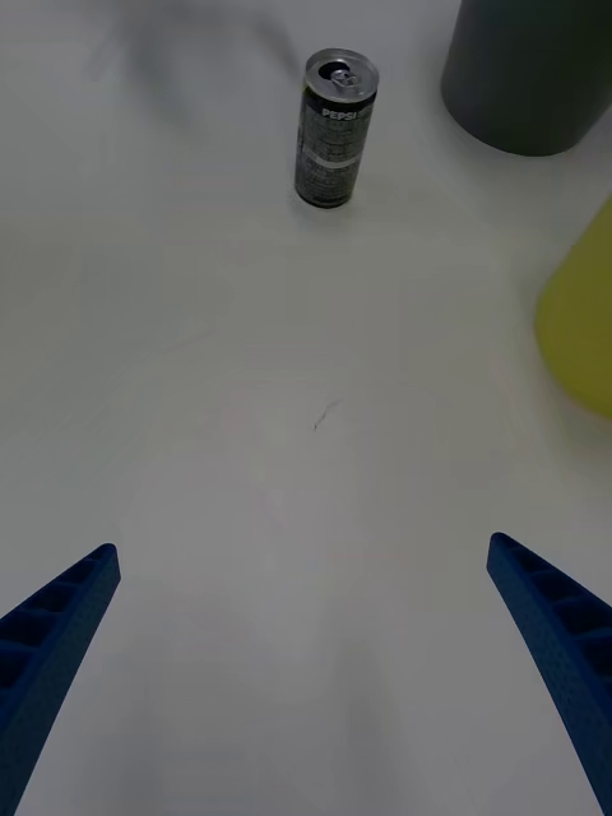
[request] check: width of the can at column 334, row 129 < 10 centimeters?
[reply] Yes.
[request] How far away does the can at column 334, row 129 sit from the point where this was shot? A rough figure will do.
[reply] 35 centimeters.
